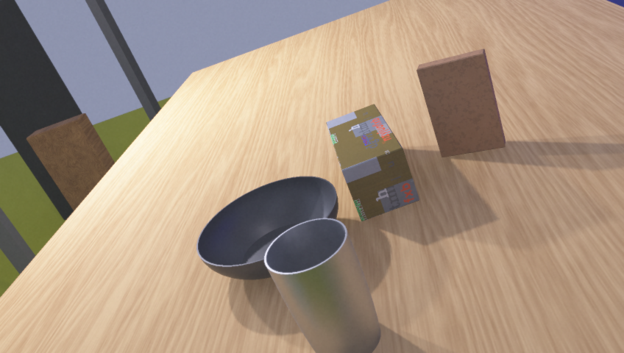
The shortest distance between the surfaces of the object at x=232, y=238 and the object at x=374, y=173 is 1.0 centimetres.
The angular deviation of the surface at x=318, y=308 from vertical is 1 degree.
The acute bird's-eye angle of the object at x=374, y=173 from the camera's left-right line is 85 degrees.
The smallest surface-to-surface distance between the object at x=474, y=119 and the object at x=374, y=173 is 3.7 centimetres.
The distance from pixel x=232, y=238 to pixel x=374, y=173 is 14.2 centimetres.
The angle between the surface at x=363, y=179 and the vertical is 0 degrees.
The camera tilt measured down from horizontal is 25 degrees.
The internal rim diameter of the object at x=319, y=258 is 4.8 centimetres.
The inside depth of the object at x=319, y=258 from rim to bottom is 7.0 centimetres.
